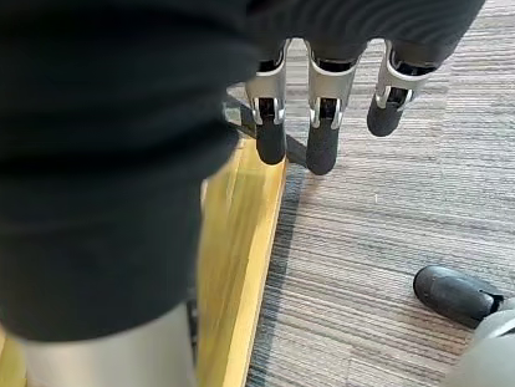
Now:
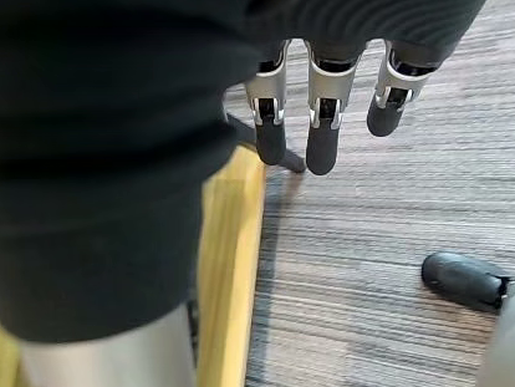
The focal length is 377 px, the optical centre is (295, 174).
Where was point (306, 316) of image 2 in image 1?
[314, 315]
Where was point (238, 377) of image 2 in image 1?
[242, 369]
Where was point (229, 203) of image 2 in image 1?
[248, 197]
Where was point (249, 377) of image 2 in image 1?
[253, 367]
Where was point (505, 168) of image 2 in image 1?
out of view
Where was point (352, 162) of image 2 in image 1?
[373, 168]
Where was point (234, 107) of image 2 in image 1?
hidden
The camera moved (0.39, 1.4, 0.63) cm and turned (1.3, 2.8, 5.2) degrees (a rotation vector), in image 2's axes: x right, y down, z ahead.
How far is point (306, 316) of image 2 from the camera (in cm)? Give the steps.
Match in image 1: (314, 315)
Lens distortion: small
With the camera's turn undone = (314, 315) rotated by (-1.3, -2.8, -5.2) degrees = (309, 323)
Disparity in y = 323 - 316 = 7 px, too small to triangulate
Estimated depth: about 61.0 cm
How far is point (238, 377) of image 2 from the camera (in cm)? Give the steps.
Match in image 1: (242, 369)
Lens distortion: small
With the camera's turn undone = (242, 369) rotated by (-1.3, -2.8, -5.2) degrees = (241, 386)
Disparity in y = 386 - 377 = 9 px, too small to triangulate
Estimated depth: about 54.3 cm
